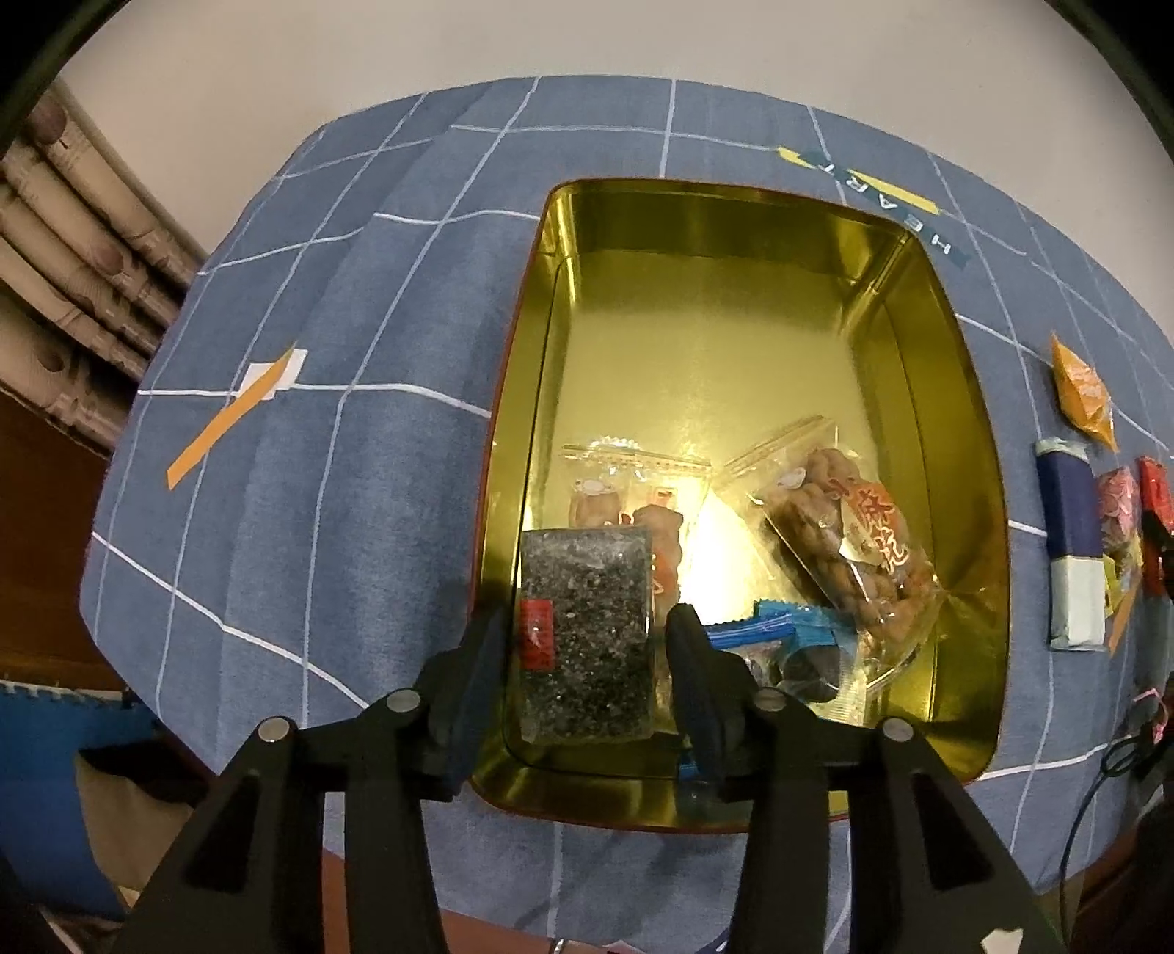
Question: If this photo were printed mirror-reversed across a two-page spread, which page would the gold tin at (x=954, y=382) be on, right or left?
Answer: left

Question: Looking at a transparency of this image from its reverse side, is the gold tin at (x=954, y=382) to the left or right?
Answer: left

